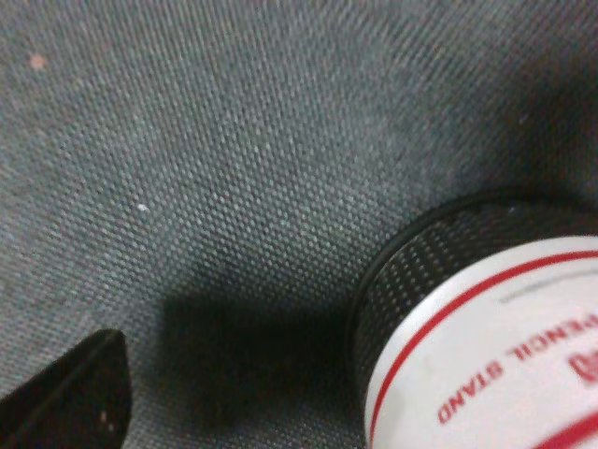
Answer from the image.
Q: What's the camera's distance to pixel (519, 152)?
A. 0.131 metres
B. 0.061 metres
C. 0.282 metres
D. 0.606 metres
A: A
Q: How far is pixel (540, 392) from where the picture was taken?
A. 0.351 metres
B. 0.752 metres
C. 0.076 metres
D. 0.164 metres
A: C
Q: Judge whether pixel (230, 405) lies more than 0.09 metres away from the camera.
A. Yes
B. No
A: A
Q: am i right that pixel (524, 416) is further from camera than pixel (6, 39)
A. No
B. Yes
A: A
Q: What distance is pixel (173, 149) from the camera at?
A. 0.080 metres
B. 0.127 metres
A: B
Q: What's the range from the camera to pixel (233, 168)?
A. 0.061 metres
B. 0.029 metres
C. 0.014 metres
D. 0.129 metres
A: D
